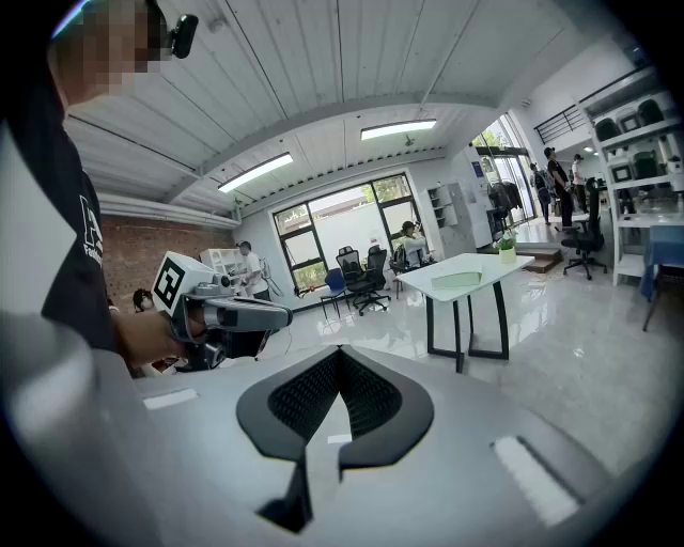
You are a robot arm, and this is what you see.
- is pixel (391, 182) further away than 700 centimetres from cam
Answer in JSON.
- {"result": false}
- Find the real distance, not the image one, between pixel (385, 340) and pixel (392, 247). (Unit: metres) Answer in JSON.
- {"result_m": 2.650}
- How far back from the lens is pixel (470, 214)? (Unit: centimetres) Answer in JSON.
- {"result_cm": 302.9}
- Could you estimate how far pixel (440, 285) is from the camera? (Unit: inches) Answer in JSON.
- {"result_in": 30.0}
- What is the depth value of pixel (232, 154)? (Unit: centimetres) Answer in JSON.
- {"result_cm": 161.7}
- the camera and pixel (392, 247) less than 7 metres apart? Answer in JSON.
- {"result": true}
